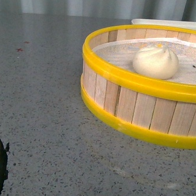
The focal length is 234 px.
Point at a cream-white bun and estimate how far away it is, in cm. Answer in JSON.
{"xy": [156, 62], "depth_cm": 28.0}
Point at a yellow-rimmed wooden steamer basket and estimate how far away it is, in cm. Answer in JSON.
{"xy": [169, 113], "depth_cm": 20.8}
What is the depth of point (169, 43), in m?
0.381
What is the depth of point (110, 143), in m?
0.228
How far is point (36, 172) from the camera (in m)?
0.193
